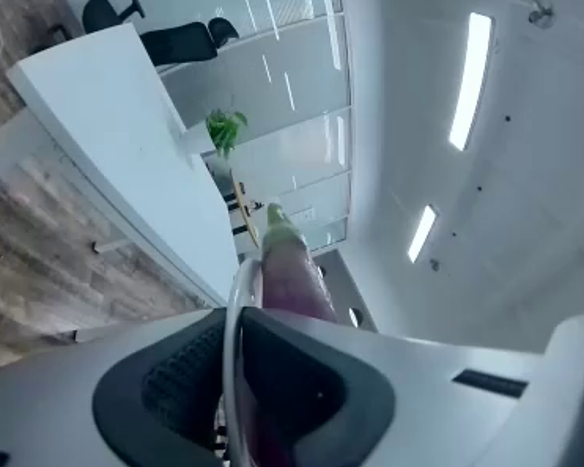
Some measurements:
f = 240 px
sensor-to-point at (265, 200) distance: 3.52 m
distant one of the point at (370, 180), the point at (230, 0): the point at (370, 180)
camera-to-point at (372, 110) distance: 2.88 m
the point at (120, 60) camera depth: 0.34 m
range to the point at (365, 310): 4.51 m
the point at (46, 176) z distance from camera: 0.72 m
